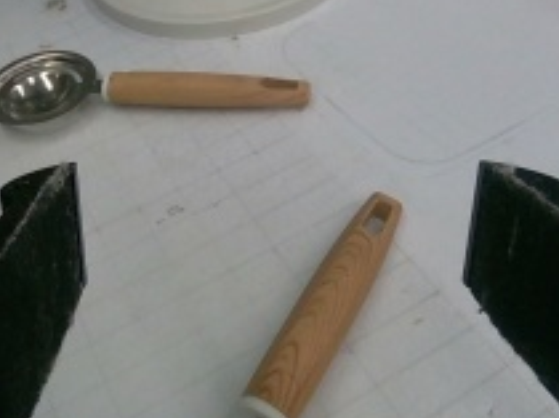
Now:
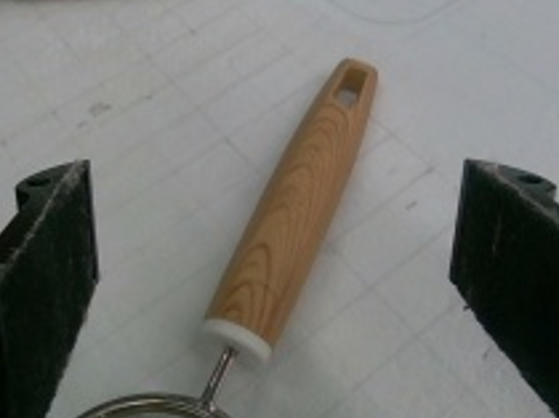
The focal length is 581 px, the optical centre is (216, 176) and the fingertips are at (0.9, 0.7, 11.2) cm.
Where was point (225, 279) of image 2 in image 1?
[262, 366]
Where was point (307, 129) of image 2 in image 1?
[338, 250]
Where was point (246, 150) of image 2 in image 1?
[289, 259]
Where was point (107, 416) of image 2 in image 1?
out of view
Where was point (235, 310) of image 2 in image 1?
[267, 391]
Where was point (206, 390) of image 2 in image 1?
out of view
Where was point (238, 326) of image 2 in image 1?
[267, 404]
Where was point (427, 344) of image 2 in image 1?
out of view
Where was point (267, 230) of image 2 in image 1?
[297, 331]
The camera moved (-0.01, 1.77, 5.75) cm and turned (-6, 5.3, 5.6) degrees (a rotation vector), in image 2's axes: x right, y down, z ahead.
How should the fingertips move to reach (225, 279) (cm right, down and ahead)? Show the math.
Match in image 1: (262, 366)
Lens distortion: small, but the parallax is too slight for a reliable depth
Depth by eye ≈ 16.6 cm
Right of the camera = (x − centre x) × depth / focal length = (225 − 216) × 16.6 / 581 = 0.3 cm
Down from the camera = (y − centre y) × depth / focal length = (279 − 176) × 16.6 / 581 = 2.9 cm
Offset = (right, down, depth) − fingertips = (0.3, 2.9, 16.6) − (0.9, 0.7, 11.2) = (-0.6, 2.2, 5.4) cm
Between the fingers? no
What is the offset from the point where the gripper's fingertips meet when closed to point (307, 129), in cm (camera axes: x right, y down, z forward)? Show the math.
Match in image 1: (338, 250)
Lens distortion: small
Without the rotation = (338, 250) rotated by (6, -5.3, -5.6) degrees = (286, 179)
Disparity in y = 179 − 129 = 50 px
Pixels from centre = 179 − 176 = 3 px
Depth = (focal length × move down − pixels from centre × move ahead) / disparity = (581 × 1.77 − 3 × 5.75) / 50 = (1028.37 − 17.25) / 50 = 1011.12 / 50 = 20.2 cm
Right of the camera = (x − centre x) × depth / focal length = (307 − 216) × 20.2 / 581 = 3.2 cm
Down from the camera = (y − centre y) × depth / focal length = (129 − 176) × 20.2 / 581 = -1.6 cm
Offset = (right, down, depth) − fingertips = (3.2, -1.6, 20.2) − (0.9, 0.7, 11.2) = (2.3, -2.3, 9.0) cm
Between the fingers? no
